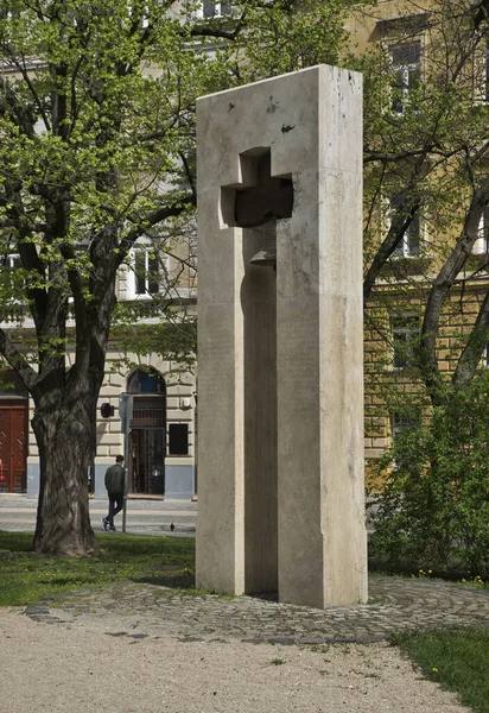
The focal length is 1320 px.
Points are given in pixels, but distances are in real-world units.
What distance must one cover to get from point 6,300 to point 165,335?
284cm

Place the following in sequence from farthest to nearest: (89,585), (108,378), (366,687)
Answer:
(108,378), (89,585), (366,687)

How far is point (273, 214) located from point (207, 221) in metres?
0.76

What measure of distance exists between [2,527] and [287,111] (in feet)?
61.7

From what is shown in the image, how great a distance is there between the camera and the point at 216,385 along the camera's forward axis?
13383 mm

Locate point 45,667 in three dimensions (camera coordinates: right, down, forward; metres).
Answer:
(-1.43, 2.23, 9.48)

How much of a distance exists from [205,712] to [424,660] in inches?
84.2

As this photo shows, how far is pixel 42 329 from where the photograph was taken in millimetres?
20062

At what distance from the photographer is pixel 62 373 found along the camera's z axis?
20016mm

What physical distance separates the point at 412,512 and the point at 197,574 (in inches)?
122

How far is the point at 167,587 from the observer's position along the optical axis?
13.8m

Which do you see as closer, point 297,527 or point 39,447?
point 297,527

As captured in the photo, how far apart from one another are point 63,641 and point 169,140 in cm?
977

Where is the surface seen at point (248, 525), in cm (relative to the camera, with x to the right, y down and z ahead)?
(4, 170, 1328)

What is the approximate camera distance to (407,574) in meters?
15.6

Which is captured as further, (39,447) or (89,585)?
(39,447)

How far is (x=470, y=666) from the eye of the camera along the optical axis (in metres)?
9.32

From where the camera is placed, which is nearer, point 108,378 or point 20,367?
point 20,367

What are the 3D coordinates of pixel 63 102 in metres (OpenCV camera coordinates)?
(-2.64, -3.70, 19.23)

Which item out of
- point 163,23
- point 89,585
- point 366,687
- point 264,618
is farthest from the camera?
point 163,23

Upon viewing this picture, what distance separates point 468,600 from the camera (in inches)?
505

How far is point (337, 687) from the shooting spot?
8.74 metres

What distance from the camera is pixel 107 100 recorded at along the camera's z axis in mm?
18281
